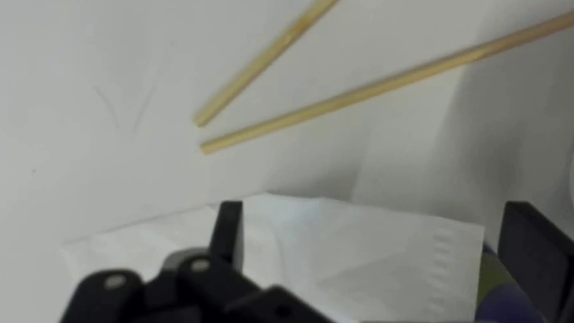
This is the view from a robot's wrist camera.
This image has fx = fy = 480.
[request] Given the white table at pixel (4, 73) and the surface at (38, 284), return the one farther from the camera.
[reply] The surface at (38, 284)
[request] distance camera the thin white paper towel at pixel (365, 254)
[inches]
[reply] 9.9 in
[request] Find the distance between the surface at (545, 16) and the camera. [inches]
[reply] 8.8 in
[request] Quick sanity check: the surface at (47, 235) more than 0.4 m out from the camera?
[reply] No
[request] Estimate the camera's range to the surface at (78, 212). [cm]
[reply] 24.6 cm
